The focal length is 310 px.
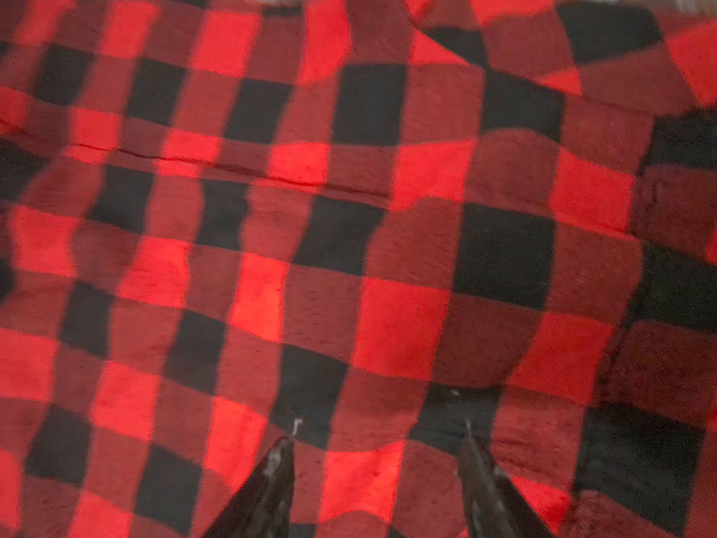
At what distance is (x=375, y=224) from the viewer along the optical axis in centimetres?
16.3

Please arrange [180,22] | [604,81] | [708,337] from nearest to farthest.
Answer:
[708,337] → [604,81] → [180,22]

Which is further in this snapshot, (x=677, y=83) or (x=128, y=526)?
(x=128, y=526)

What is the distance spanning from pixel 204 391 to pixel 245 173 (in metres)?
0.120

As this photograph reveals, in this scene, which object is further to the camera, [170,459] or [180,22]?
[180,22]

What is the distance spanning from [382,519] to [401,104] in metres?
0.205

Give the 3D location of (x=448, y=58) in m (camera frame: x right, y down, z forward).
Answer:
(0.049, -0.107, 0.170)

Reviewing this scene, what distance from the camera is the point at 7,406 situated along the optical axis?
0.700 feet

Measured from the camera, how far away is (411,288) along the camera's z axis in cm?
15.3

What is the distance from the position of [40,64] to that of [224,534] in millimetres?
319

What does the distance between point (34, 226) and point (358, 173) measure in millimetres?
214

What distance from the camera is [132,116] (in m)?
0.213

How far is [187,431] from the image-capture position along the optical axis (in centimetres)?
18.3

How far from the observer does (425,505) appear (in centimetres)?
15.4

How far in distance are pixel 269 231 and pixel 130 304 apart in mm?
97

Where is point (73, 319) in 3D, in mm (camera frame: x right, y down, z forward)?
(-177, 29, 205)

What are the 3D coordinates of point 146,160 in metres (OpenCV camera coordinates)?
(-0.134, -0.064, 0.207)

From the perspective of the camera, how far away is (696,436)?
5.18 inches

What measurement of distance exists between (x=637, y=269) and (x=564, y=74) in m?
0.097

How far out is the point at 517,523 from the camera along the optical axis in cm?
6.0

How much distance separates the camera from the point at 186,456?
0.598ft

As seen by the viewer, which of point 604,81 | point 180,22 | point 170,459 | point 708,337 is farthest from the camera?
point 180,22

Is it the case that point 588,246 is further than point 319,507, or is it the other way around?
point 319,507
